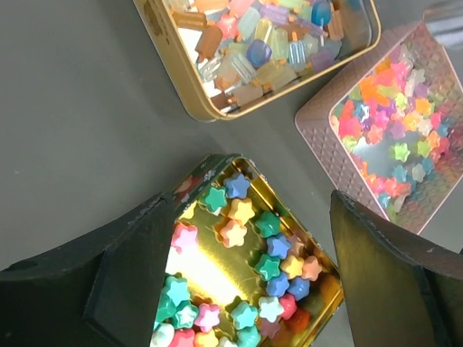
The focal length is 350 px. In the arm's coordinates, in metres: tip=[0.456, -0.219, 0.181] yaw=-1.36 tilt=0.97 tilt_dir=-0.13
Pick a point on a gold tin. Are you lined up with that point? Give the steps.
Gold tin: pixel (363, 23)
Going straight down, the gripper lands at: (170, 181)
Gap right in the picture ≈ 0.171 m
Gap up in the picture ≈ 0.144 m
Picture right, in the arm's axes = (cos(yaw), sin(yaw)) = (cos(-1.36), sin(-1.36)) = (0.209, -0.978)
Picture up, in the arm's axes = (-sin(yaw), cos(yaw)) = (0.978, 0.209)
Move = gap right * picture right + gap up * picture up = 0.171 * (0.209, -0.978) + 0.144 * (0.978, 0.209) = (0.177, -0.137) m
Goal = tip + move = (0.456, -0.219) + (0.177, -0.137) = (0.633, -0.356) m
Length of the move = sqrt(0.177^2 + (-0.137)^2) = 0.224 m
Lined up (within 0.02 m)? 0.224 >= 0.02, so no
